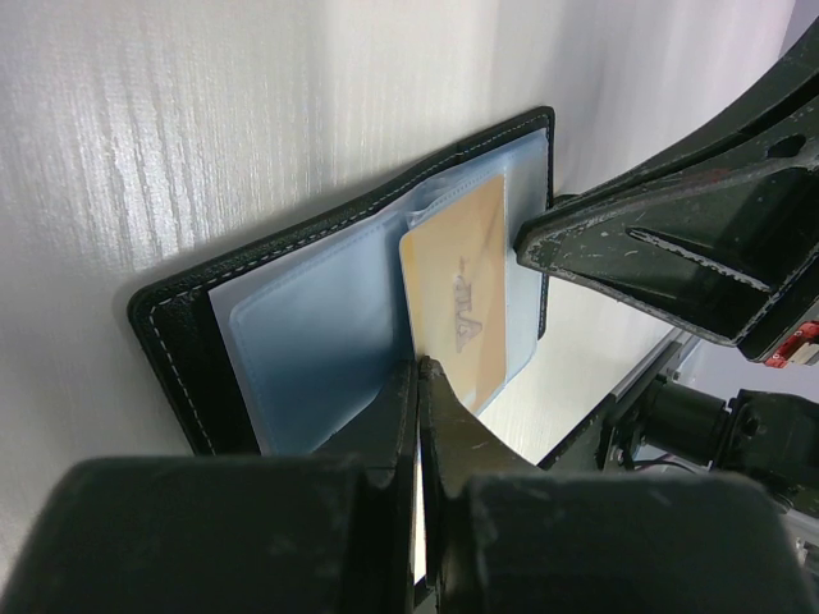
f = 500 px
> Horizontal alignment with the card holder at x=172, y=314 requires moving which way, left or right? Reply in plain English.
The card holder at x=172, y=314? left.
